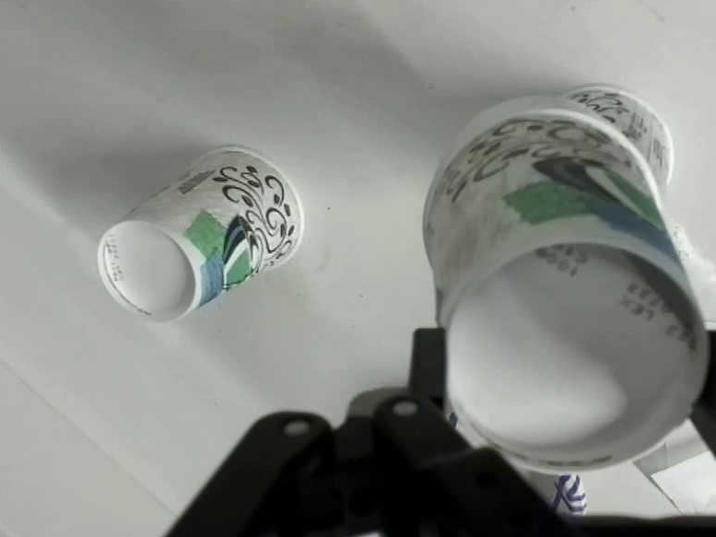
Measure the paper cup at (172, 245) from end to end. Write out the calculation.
Real span ≈ 12.9 cm
Opposite edges: (103, 282), (291, 184)
Span in pixels = √((291 - 103)² + (282 - 184)²) = 212 px
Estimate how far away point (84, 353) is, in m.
0.547
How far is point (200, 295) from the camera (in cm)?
36.8
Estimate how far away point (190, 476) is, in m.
0.581
